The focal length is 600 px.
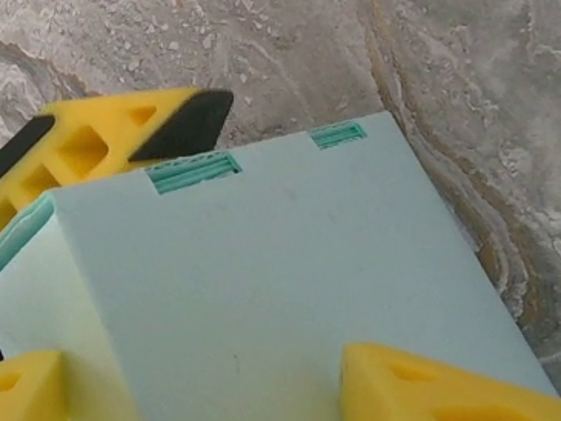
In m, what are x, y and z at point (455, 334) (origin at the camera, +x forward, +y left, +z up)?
(0.132, -0.035, -0.025)

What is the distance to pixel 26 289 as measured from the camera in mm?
93

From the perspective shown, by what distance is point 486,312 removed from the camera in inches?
5.57

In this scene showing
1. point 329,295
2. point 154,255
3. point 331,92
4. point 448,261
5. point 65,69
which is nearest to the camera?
point 154,255

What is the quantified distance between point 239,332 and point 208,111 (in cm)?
5.3

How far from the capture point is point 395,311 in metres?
0.123

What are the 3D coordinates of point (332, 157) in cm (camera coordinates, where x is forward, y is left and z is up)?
(13.0, -1.1, 1.1)

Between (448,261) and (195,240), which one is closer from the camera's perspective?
(195,240)

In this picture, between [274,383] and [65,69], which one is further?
[65,69]

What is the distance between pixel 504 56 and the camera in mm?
138

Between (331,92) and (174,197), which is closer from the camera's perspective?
(174,197)

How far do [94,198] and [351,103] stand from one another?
93 millimetres

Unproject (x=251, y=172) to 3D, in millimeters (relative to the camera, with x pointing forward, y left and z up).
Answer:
(112, 6, 7)

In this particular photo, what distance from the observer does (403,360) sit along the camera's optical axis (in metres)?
0.089

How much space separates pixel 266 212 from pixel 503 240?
6.7cm

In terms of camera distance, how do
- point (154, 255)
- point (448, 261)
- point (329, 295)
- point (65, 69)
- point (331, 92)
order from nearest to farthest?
point (154, 255) < point (329, 295) < point (448, 261) < point (331, 92) < point (65, 69)

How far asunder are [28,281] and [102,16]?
0.153 meters

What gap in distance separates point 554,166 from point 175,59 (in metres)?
0.119

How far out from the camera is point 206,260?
0.318ft

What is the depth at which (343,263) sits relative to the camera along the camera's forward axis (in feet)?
0.389

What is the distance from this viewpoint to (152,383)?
3.26 inches

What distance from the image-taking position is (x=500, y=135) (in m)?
0.143
